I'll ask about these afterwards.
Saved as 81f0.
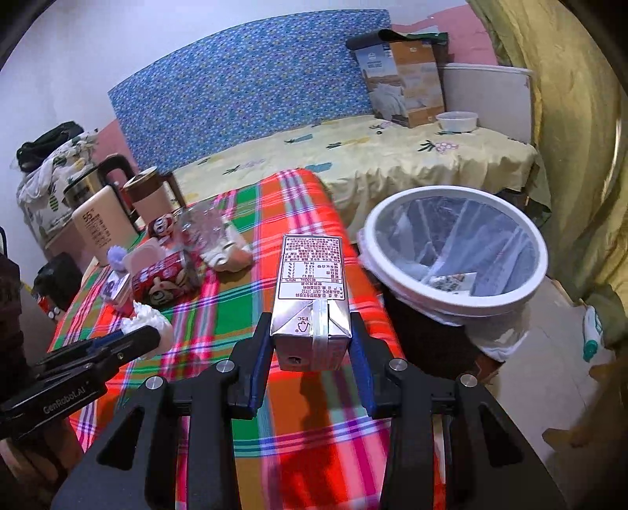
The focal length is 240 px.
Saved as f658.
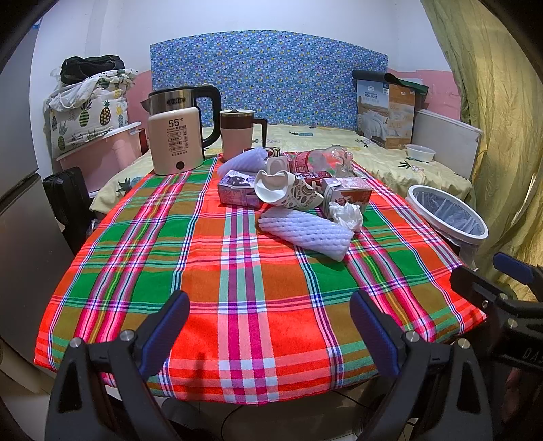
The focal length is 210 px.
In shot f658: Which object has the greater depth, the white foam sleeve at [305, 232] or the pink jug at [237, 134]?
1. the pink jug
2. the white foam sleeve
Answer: 1. the pink jug
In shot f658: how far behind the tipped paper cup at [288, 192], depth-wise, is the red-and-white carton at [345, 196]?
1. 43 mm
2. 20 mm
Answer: 1. 43 mm
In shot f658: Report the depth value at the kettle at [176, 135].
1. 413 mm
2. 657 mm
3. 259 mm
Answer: 1. 413 mm
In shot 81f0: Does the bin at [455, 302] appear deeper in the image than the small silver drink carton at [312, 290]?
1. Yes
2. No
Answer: 1. Yes
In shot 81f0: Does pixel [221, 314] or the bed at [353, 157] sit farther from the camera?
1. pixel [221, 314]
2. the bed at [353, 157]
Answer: 2. the bed at [353, 157]
